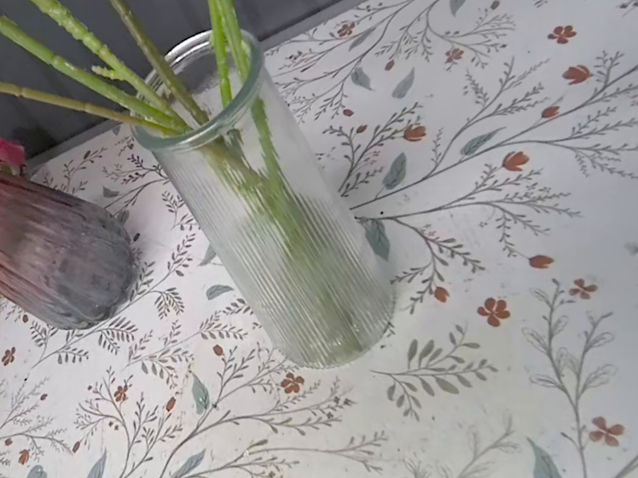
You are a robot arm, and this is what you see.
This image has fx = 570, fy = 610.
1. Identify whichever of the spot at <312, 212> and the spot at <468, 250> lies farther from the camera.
the spot at <468, 250>
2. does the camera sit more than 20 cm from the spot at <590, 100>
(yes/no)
yes
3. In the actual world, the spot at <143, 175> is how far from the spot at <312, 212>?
30.5 cm
